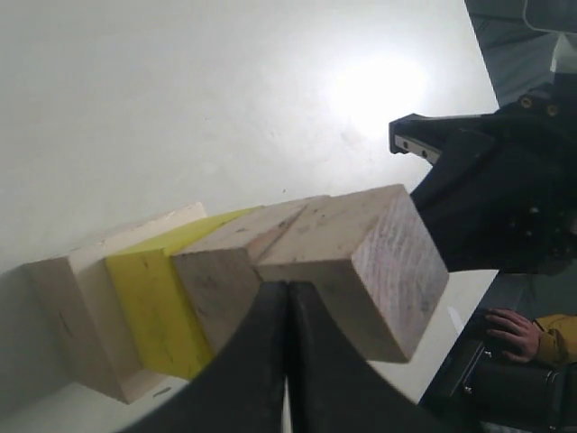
Operator: Is the separation between the surface at (187, 66) and the camera under 90 centimeters?
Robot: yep
Operator: Does the surface at (526, 310) or the surface at (141, 382) sit farther from the camera?
Robot: the surface at (526, 310)
Operator: Which is at a greater distance from the camera, the surface at (471, 418) or the surface at (31, 319)?
Robot: the surface at (471, 418)
Operator: Is the surface at (74, 87) further back in the scene than the surface at (171, 237)?
Robot: yep
Operator: Between the surface at (187, 66) and the surface at (471, 418), what's the distance?
Robot: roughly 50.3 centimeters
